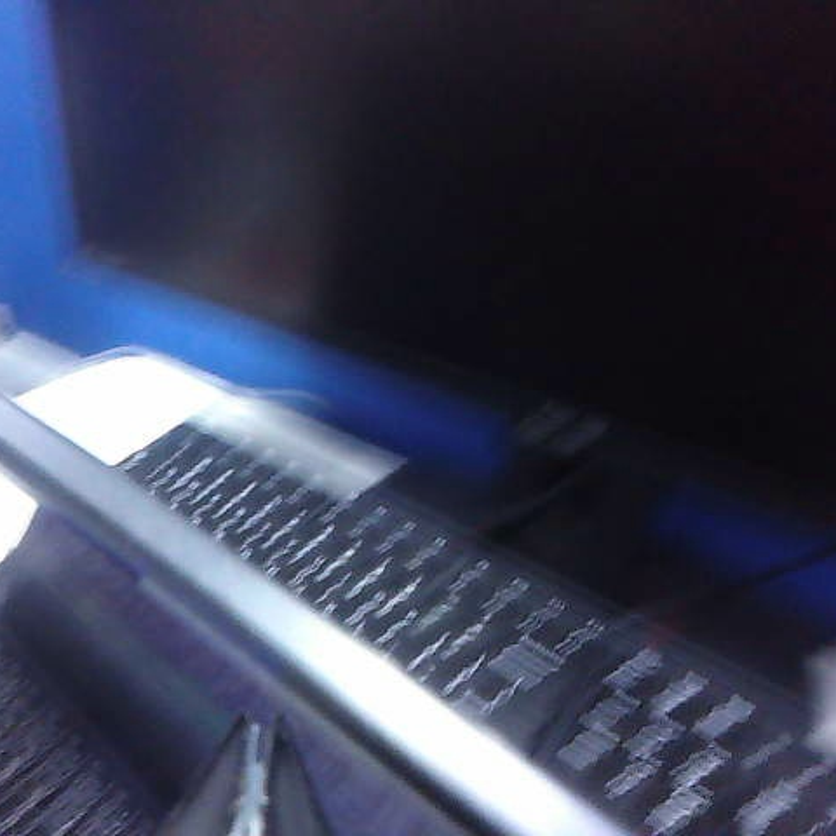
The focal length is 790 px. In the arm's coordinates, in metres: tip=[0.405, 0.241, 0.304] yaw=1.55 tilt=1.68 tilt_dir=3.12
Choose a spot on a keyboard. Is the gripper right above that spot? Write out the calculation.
Keyboard: at (666, 735)
Spot straight below the gripper: below the image
Gap right in the image: about 0.153 m
Gap up in the image: about 0.169 m
Image right, in the arm's axes = (cos(yaw), sin(yaw)) = (cos(1.55), sin(1.55)) = (0.021, 1.000)
Image up, in the arm's axes = (-sin(yaw), cos(yaw)) = (-1.000, 0.021)
Move = gap right * image right + gap up * image up = 0.153 * (0.021, 1.000) + 0.169 * (-1.000, 0.021) = (-0.166, 0.157) m
Target = tip + move = (0.405, 0.241) + (-0.166, 0.157) = (0.239, 0.398) m
Length of the move = sqrt((-0.166)^2 + 0.157^2) = 0.228 m
Lined up (within 0.02 m)? 0.228 >= 0.02, so no
